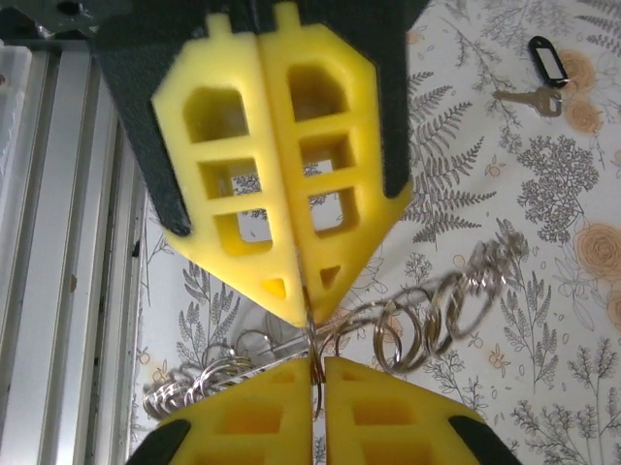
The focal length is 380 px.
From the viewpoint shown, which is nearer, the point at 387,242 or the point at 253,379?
the point at 253,379

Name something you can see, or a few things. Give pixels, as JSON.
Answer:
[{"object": "keyring", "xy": [315, 360]}]

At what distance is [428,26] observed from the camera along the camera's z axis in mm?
301

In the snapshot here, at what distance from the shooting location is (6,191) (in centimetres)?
24.1

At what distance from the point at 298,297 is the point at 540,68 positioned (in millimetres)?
309

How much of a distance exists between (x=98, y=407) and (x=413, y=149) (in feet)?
0.849

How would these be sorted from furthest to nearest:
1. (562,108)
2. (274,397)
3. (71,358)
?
1. (562,108)
2. (71,358)
3. (274,397)

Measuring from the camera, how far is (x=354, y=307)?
0.236m

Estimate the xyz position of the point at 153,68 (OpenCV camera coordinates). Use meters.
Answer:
(-0.027, -0.028, 0.064)

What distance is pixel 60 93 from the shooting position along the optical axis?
26.5cm

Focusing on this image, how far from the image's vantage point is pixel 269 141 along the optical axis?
6.9cm

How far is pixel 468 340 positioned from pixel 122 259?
22.7 cm

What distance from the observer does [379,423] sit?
0.073 meters

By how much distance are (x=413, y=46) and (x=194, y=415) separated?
1.004 feet

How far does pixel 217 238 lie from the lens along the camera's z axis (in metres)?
0.077

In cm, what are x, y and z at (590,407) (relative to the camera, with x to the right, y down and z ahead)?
(16.9, 10.7, 22.8)

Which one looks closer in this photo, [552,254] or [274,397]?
[274,397]

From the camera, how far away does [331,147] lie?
0.260 feet
